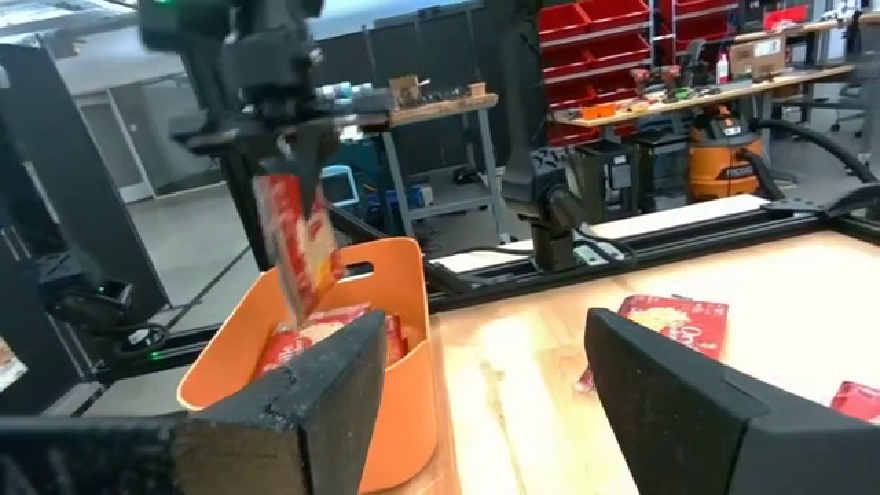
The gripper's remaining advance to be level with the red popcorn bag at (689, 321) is 29.0 centimeters.
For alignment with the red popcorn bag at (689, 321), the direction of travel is right.
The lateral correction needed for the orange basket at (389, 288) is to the left.
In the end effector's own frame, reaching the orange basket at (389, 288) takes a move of 7.5 centimeters to the left, 17.7 centimeters down and 39.1 centimeters forward.
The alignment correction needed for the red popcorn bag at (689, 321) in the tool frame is 23.4 centimeters to the right and 16.5 centimeters down.
